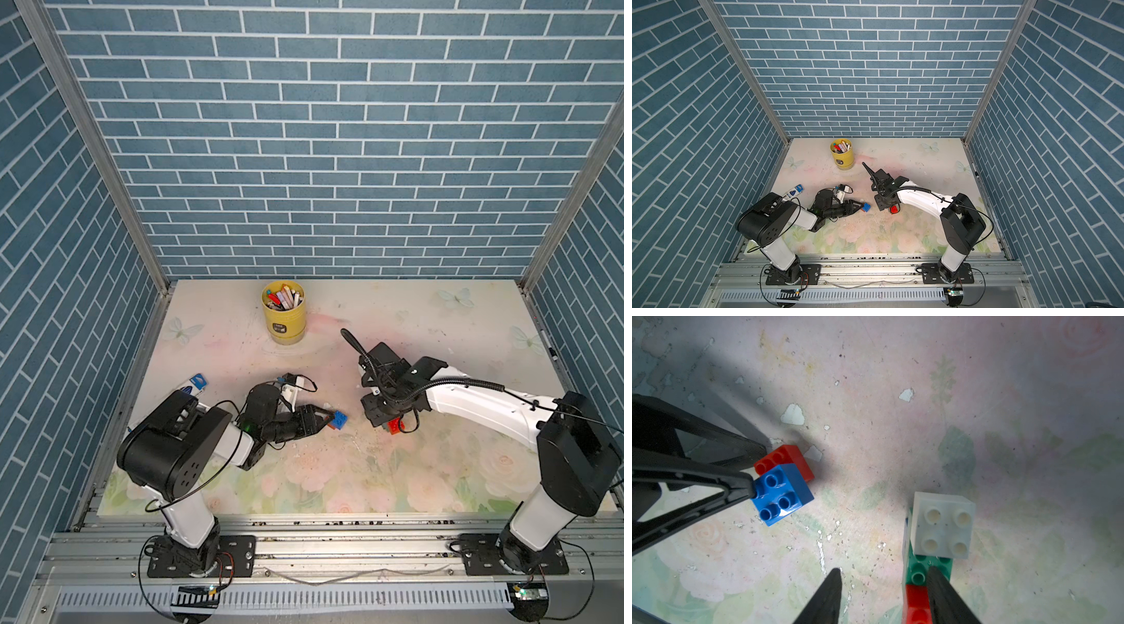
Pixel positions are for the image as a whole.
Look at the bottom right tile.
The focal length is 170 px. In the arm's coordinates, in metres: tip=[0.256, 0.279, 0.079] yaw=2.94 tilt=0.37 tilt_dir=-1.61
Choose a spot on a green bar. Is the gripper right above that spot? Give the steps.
Green bar: at (918, 568)
Going straight down, the gripper lands at: (885, 525)
Offset right in the image ≈ 0.024 m
Offset up in the image ≈ -0.012 m
Image right, in the arm's axes = (cos(yaw), sin(yaw)) = (cos(2.94), sin(2.94)) = (-0.980, 0.200)
Image up, in the arm's axes = (-sin(yaw), cos(yaw)) = (-0.200, -0.980)
Move = offset right * image right + offset up * image up = 0.024 * (-0.980, 0.200) + (-0.012) * (-0.200, -0.980) = (-0.021, 0.017) m
Goal = tip + move = (0.256, 0.279) + (-0.021, 0.017) = (0.235, 0.296) m
Distance to move = sqrt((-0.021)^2 + 0.017^2) = 0.027 m
Lined up (within 0.02 m)? 0.027 >= 0.02, so no
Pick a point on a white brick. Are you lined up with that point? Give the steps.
White brick: at (943, 526)
Going straight down, the gripper lands at: (885, 525)
Offset right in the image ≈ 0.035 m
Offset up in the image ≈ 0.023 m
Image right, in the arm's axes = (cos(yaw), sin(yaw)) = (cos(2.94), sin(2.94)) = (-0.980, 0.200)
Image up, in the arm's axes = (-sin(yaw), cos(yaw)) = (-0.200, -0.980)
Move = offset right * image right + offset up * image up = 0.035 * (-0.980, 0.200) + 0.023 * (-0.200, -0.980) = (-0.039, -0.016) m
Goal = tip + move = (0.256, 0.279) + (-0.039, -0.016) = (0.217, 0.263) m
Distance to move = sqrt((-0.039)^2 + (-0.016)^2) = 0.042 m
Lined up (within 0.02 m)? 0.042 >= 0.02, so no
